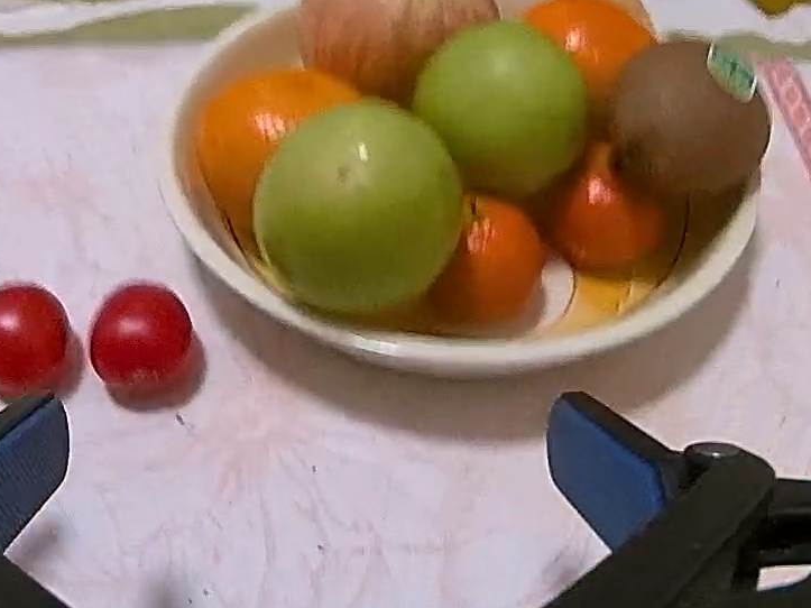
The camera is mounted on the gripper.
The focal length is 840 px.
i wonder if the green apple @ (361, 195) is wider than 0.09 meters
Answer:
no
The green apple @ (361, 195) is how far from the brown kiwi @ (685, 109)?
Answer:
about 0.099 meters
